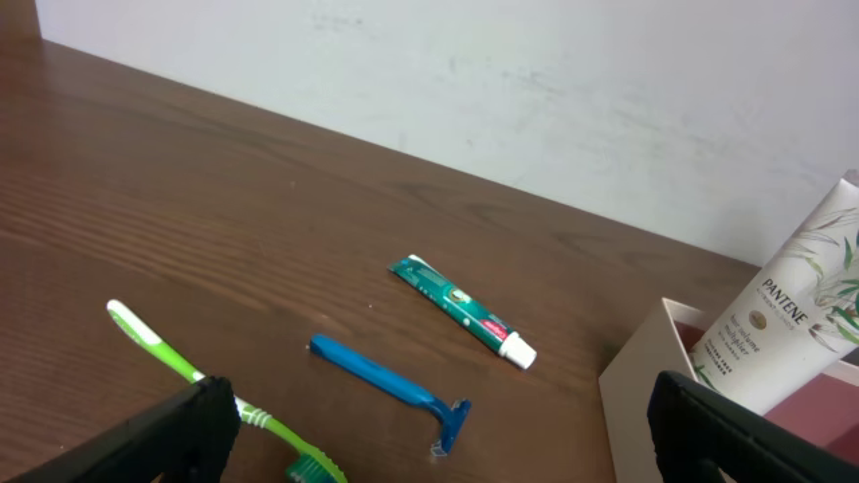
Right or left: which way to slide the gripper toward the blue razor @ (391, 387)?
left
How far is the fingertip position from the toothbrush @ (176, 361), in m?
0.229 metres
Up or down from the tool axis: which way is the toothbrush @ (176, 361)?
down
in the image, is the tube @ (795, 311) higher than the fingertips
yes
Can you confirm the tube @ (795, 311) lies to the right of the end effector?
yes
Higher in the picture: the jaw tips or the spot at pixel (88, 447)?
the jaw tips
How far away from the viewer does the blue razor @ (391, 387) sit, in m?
0.281 metres
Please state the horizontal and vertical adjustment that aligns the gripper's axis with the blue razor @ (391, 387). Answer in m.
0.027 metres to the left and 0.135 metres down
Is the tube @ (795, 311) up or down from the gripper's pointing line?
down
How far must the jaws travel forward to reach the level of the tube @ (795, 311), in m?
0.123 metres
